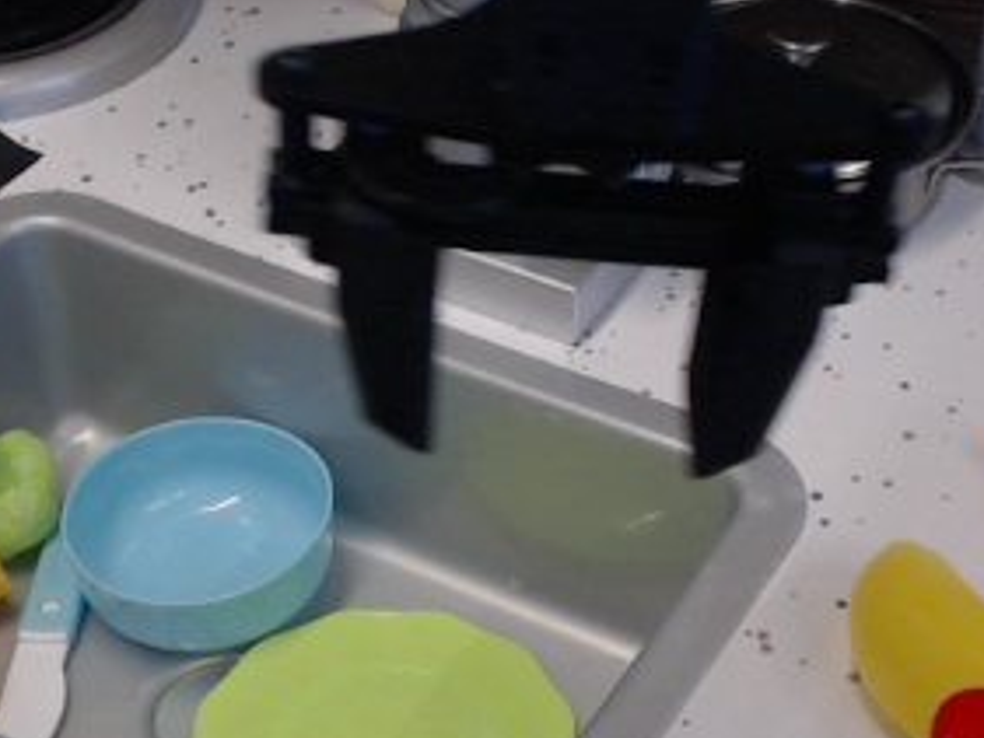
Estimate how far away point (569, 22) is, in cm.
30.0
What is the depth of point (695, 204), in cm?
33.5
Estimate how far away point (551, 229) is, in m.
0.335
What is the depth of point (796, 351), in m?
0.340
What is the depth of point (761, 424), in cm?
35.5
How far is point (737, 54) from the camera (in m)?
0.332
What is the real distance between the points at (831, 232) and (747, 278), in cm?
1.4
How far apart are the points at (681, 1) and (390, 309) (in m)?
0.069
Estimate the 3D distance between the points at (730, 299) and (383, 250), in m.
0.056
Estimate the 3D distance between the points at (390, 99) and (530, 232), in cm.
3.3
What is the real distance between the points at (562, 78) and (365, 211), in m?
0.037
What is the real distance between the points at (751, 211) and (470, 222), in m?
0.044
